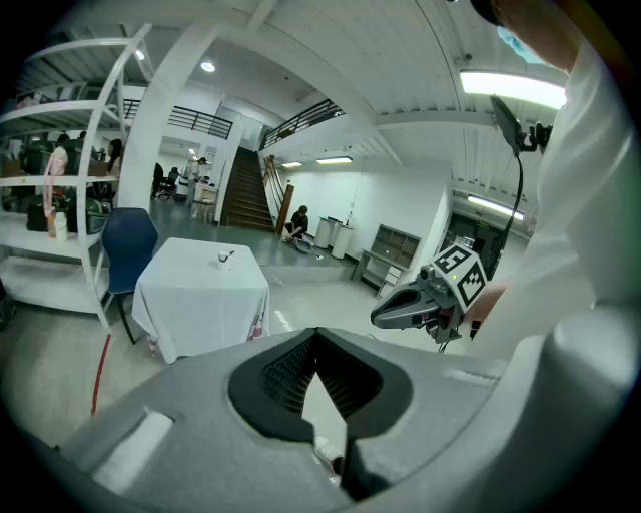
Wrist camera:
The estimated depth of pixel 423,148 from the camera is 82.2in.
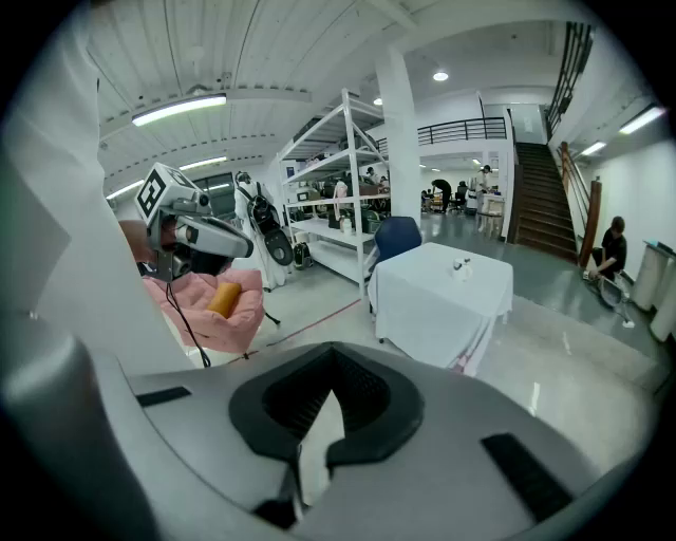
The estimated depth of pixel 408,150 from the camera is 49.2in.
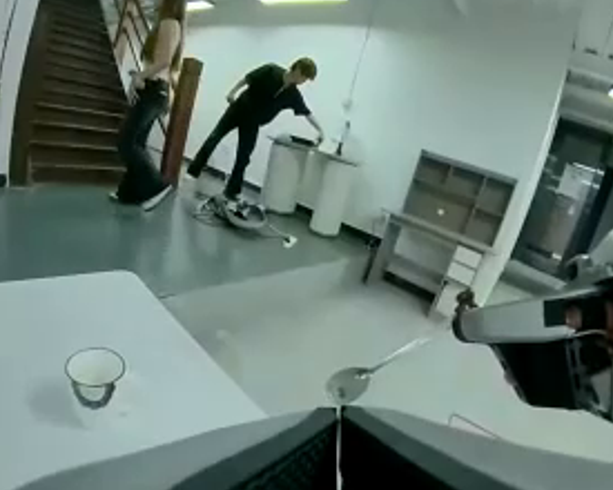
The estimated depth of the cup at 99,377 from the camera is 15.4in.
